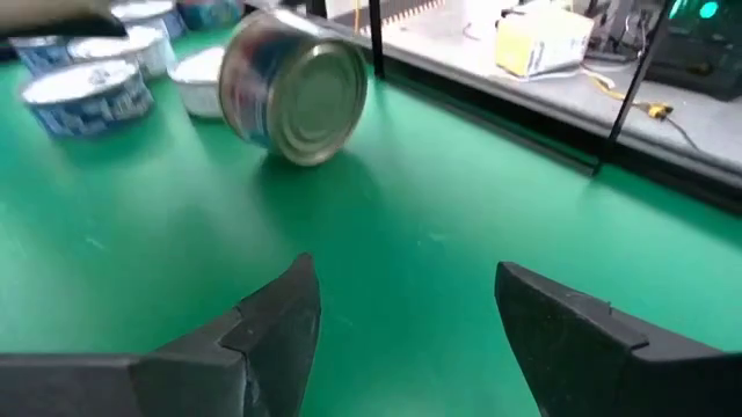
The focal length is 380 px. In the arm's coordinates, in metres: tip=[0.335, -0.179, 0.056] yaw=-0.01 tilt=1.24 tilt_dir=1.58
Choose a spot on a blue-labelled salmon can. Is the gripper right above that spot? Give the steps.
Blue-labelled salmon can: pixel (292, 75)
Going straight down, the gripper lands at: (411, 373)
Offset right in the image ≈ -0.053 m
Offset up in the image ≈ 0.126 m
Image right, in the arm's axes = (cos(yaw), sin(yaw)) = (cos(-0.01), sin(-0.01)) = (1.000, -0.010)
Image up, in the arm's axes = (-sin(yaw), cos(yaw)) = (0.010, 1.000)
Move = offset right · image right + offset up · image up = -0.053 · (1.000, -0.010) + 0.126 · (0.010, 1.000) = (-0.052, 0.127) m
New position = tip + move = (0.335, -0.179) + (-0.052, 0.127) = (0.283, -0.052) m
Length of the move = √((-0.052)² + 0.127²) = 0.137 m
Lined up (within 0.02 m)? 0.137 ≥ 0.02, so no
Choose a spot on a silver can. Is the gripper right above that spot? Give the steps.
Silver can: pixel (194, 74)
Going straight down, the gripper lands at: (411, 373)
Offset right in the image ≈ -0.154 m
Offset up in the image ≈ 0.221 m
Image right, in the arm's axes = (cos(yaw), sin(yaw)) = (cos(-0.01), sin(-0.01)) = (1.000, -0.010)
Image up, in the arm's axes = (-sin(yaw), cos(yaw)) = (0.010, 1.000)
Move = offset right · image right + offset up · image up = -0.154 · (1.000, -0.010) + 0.221 · (0.010, 1.000) = (-0.152, 0.223) m
New position = tip + move = (0.335, -0.179) + (-0.152, 0.223) = (0.183, 0.044) m
Length of the move = √((-0.152)² + 0.223²) = 0.270 m
Lined up (within 0.02 m)? 0.270 ≥ 0.02, so no
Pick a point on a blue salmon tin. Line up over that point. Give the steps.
Blue salmon tin: pixel (91, 96)
Going straight down, the gripper lands at: (411, 373)
Offset right in the image ≈ -0.226 m
Offset up in the image ≈ 0.198 m
Image right, in the arm's axes = (cos(yaw), sin(yaw)) = (cos(-0.01), sin(-0.01)) = (1.000, -0.010)
Image up, in the arm's axes = (-sin(yaw), cos(yaw)) = (0.010, 1.000)
Move = offset right · image right + offset up · image up = -0.226 · (1.000, -0.010) + 0.198 · (0.010, 1.000) = (-0.224, 0.200) m
New position = tip + move = (0.335, -0.179) + (-0.224, 0.200) = (0.111, 0.021) m
Length of the move = √((-0.224)² + 0.200²) = 0.300 m
Lined up to begin with (within 0.02 m)? 0.300 ≥ 0.02, so no
